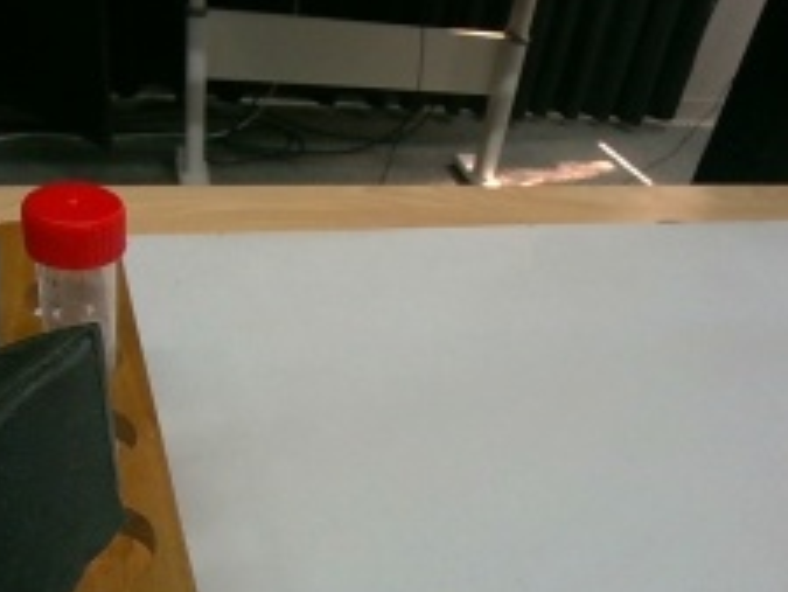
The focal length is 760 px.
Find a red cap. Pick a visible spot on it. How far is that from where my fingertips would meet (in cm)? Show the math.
Where the fingertips would meet: pixel (478, 377), depth ≈ 11.4 cm
Red cap: pixel (71, 208), depth ≈ 16.1 cm
Ahead = object depth - fingertip depth = 16.1 - 11.4 = 4.7 cm
Right of the fingertips ≈ -8.2 cm
Down from the fingertips ≈ -3.3 cm
Total distance = √(ahead² + right² + down²) = √(4.7² + (-8.2)² + (-3.3)²) = 10.0 cm
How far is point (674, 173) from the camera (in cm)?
234.9
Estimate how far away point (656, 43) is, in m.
2.471
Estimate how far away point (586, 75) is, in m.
2.452
